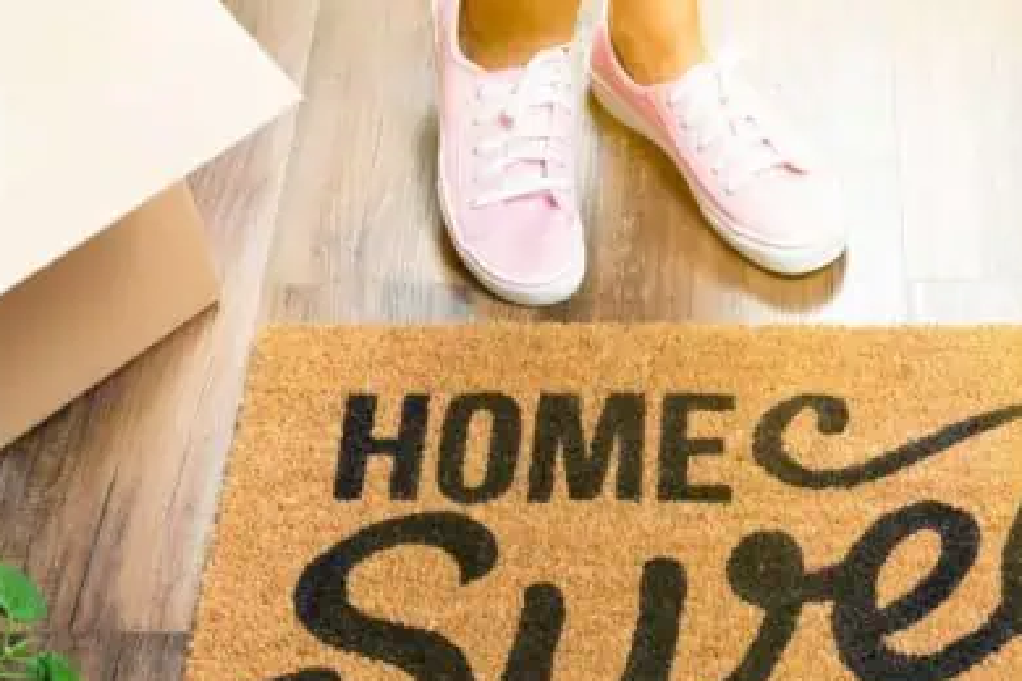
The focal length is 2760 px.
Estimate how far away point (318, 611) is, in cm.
142.2
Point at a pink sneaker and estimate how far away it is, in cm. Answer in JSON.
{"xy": [732, 161], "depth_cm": 159.1}
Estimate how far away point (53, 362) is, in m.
1.481
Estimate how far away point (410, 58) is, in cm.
170.3
